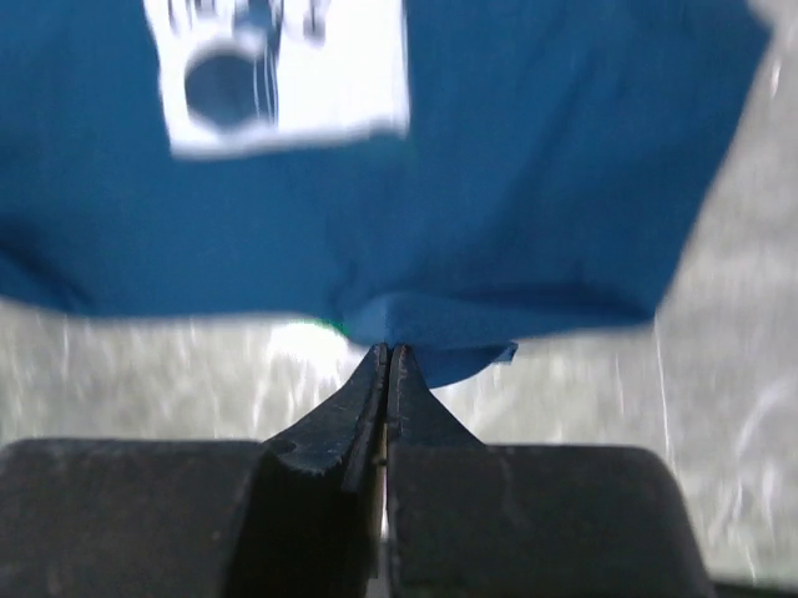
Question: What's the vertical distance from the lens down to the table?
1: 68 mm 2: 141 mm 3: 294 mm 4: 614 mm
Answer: 3

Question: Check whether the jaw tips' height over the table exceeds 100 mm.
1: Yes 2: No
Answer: 1

